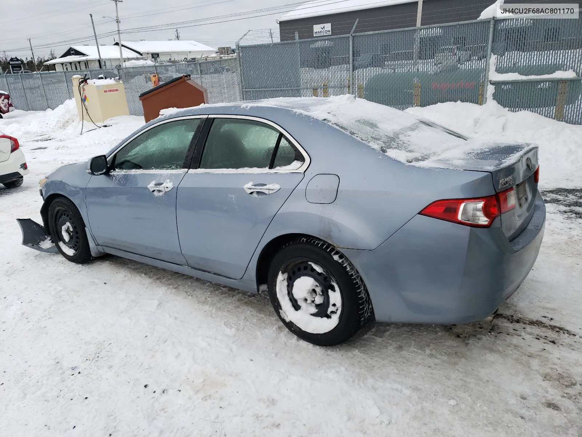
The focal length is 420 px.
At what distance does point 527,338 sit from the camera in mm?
2805

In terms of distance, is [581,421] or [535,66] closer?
[581,421]

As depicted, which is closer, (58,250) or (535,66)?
(58,250)

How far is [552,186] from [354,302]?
202 inches

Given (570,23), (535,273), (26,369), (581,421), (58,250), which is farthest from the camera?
(570,23)

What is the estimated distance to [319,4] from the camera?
3944cm

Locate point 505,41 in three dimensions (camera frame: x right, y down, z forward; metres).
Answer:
(4.92, -4.07, 9.73)

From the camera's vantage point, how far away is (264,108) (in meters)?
3.06

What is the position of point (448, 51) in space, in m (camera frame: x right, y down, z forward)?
(3.84, -4.07, 10.31)

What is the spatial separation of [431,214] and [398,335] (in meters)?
1.11

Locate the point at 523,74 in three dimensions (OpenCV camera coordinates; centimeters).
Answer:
(534, -330, 970)

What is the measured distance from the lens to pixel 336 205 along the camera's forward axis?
2.53 metres

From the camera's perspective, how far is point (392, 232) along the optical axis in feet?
7.73

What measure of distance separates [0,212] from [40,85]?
19.9 metres

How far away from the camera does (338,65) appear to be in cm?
1188

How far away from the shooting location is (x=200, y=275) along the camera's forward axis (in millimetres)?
3418

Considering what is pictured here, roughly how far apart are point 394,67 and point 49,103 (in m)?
20.0

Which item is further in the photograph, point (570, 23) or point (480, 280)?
point (570, 23)

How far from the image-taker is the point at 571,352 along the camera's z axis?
263 centimetres

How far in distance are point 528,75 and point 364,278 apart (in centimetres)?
945

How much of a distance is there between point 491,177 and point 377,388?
1338 mm

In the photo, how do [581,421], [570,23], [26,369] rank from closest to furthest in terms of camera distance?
[581,421]
[26,369]
[570,23]

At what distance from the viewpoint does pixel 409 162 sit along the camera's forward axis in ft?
8.10
